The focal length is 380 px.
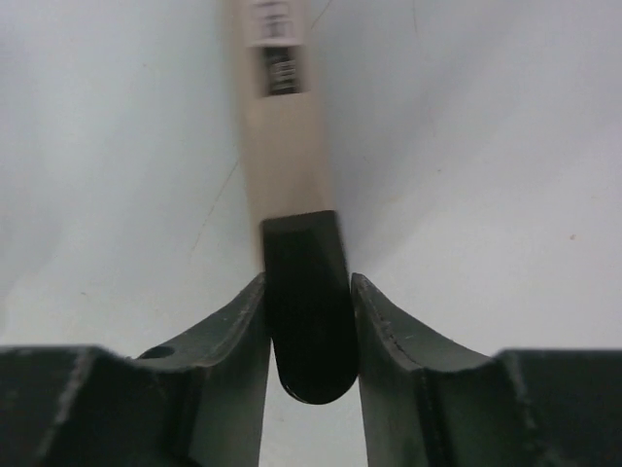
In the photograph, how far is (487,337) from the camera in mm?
195

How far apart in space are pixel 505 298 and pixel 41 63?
0.231m

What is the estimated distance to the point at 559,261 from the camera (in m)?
0.189

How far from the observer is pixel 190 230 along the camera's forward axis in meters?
0.169

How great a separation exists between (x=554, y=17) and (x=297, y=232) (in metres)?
0.149

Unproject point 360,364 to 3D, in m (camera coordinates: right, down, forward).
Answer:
(0.014, 0.041, 0.121)

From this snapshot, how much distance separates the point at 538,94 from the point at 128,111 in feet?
0.586

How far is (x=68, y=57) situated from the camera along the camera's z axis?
0.149 metres

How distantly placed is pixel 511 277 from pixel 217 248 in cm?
14.4

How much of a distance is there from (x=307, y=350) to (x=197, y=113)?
0.348ft

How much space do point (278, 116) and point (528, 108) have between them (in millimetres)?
120

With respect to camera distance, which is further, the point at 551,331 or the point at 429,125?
the point at 551,331

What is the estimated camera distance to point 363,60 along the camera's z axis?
0.524ft

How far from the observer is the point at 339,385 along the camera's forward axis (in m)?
0.123

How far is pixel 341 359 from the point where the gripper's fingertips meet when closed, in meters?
0.037

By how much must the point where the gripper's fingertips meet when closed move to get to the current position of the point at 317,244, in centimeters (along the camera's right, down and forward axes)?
(0.2, -1.4, -2.6)

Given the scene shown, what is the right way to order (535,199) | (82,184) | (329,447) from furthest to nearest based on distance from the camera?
(329,447), (535,199), (82,184)

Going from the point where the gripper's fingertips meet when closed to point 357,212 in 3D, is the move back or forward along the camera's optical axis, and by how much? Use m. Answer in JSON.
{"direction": "forward", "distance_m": 0.025}

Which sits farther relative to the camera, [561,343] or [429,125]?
[561,343]

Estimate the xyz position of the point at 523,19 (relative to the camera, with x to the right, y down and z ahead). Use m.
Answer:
(0.089, -0.093, 0.161)

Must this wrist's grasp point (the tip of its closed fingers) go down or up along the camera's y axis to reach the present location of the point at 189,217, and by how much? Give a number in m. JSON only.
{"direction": "up", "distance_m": 0.025}

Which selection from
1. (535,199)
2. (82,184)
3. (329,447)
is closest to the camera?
(82,184)

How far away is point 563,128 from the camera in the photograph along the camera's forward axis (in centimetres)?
17.4

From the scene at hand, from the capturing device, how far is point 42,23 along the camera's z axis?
146 mm

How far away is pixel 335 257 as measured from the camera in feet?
0.408

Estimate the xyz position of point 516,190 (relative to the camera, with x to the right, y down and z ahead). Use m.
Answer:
(0.095, -0.022, 0.178)

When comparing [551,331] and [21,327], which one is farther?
[551,331]
